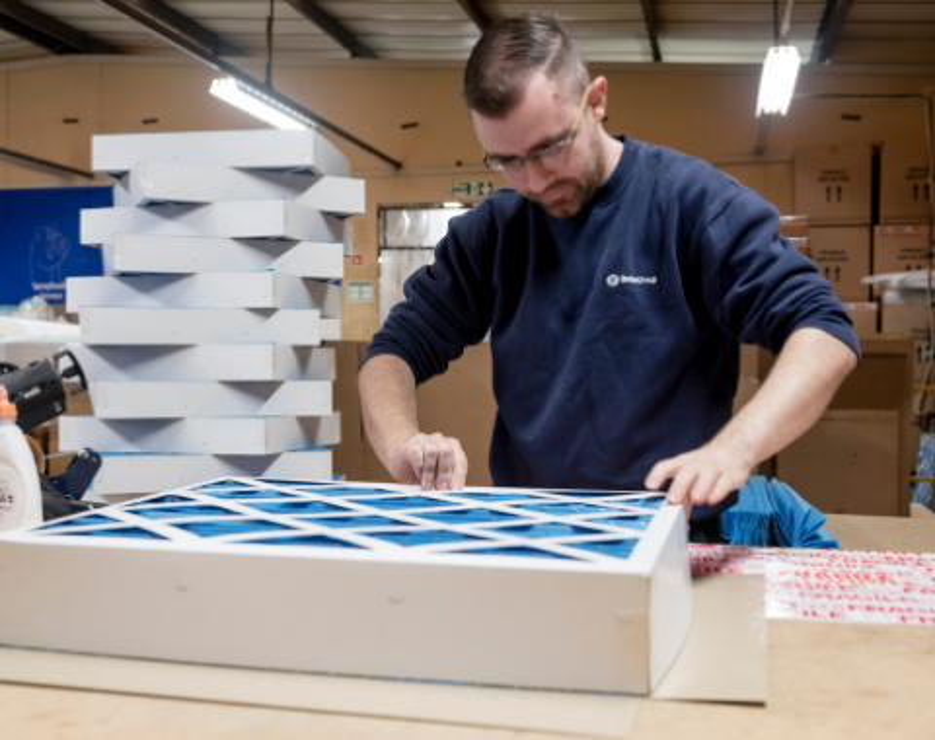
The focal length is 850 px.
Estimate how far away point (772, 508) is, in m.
1.631
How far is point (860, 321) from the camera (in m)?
6.184
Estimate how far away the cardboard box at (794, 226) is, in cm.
642.2
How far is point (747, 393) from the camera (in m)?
3.055
